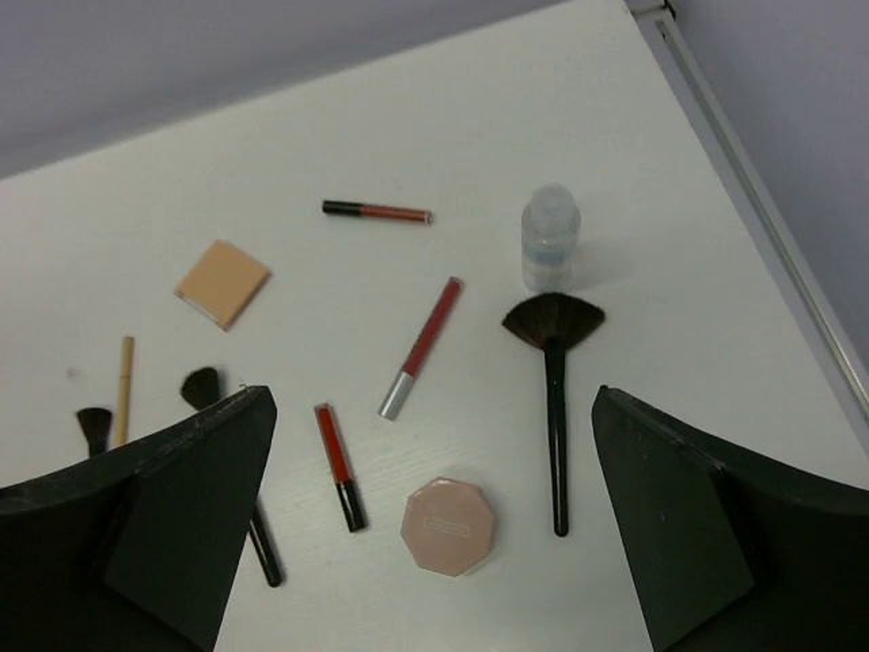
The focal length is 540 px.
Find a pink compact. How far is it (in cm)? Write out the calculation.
Pixel: (448, 526)
Endpoints: (438, 573), (459, 481)
Apparent size = √((459 − 438)² + (573 − 481)²) = 94 px
Real size ≈ 6.3 cm
Depth = focal length × real size ÷ apparent size = 540 × 6.3 ÷ 94 = 36.2 cm
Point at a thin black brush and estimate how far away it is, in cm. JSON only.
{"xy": [553, 322], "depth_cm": 43.1}
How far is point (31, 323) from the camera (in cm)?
51.9
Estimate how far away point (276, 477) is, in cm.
43.1
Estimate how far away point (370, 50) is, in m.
0.585
